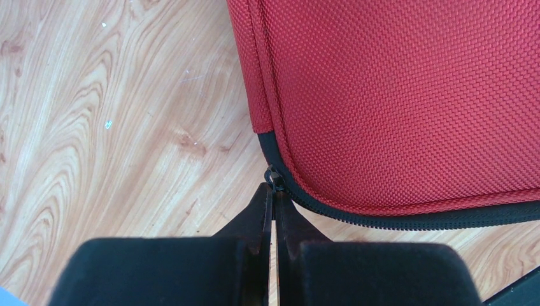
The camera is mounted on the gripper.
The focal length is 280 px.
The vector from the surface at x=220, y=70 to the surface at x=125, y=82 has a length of 85 millimeters.
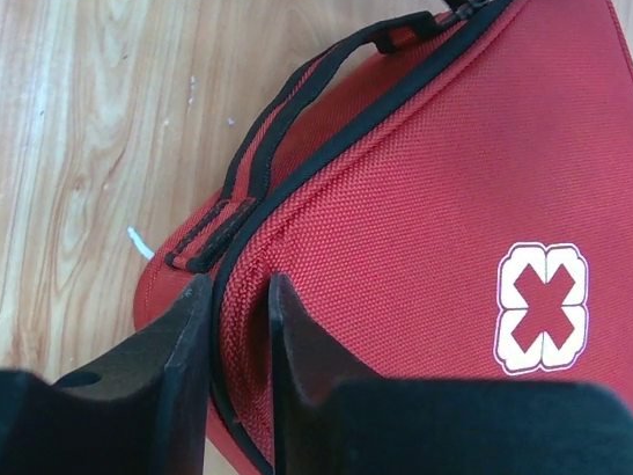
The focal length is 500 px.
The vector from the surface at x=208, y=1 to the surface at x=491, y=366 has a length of 198 millimeters.
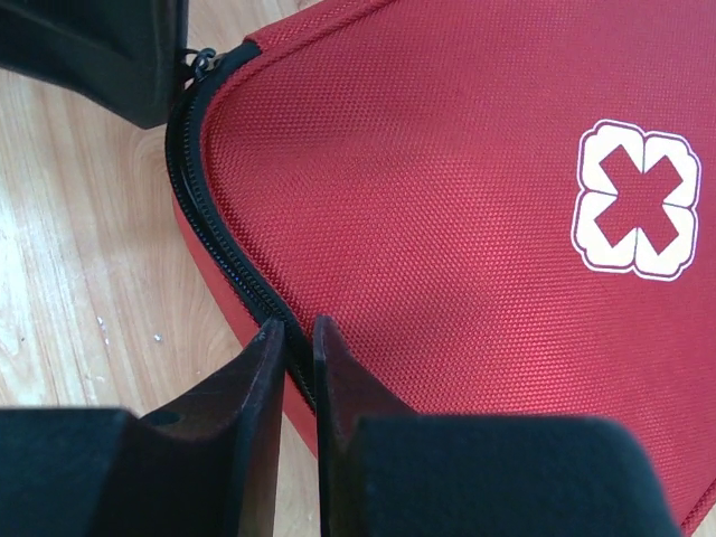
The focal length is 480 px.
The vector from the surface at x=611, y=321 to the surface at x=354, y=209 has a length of 97 millimeters.
